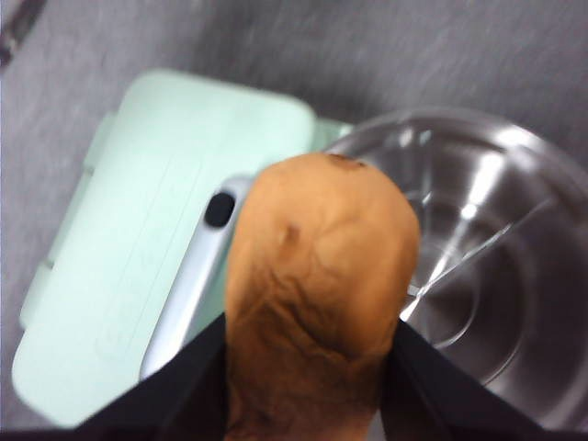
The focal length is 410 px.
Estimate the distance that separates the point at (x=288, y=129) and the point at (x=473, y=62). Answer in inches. 6.8 in or so.
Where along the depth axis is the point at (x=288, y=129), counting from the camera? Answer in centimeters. Somewhere near 26.6 cm.
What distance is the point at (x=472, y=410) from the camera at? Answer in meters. Close to 0.070 m.
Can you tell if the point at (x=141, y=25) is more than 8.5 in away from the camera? yep
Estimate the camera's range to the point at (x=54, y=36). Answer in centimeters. Roughly 48.2 cm.
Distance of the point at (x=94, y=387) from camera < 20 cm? nope
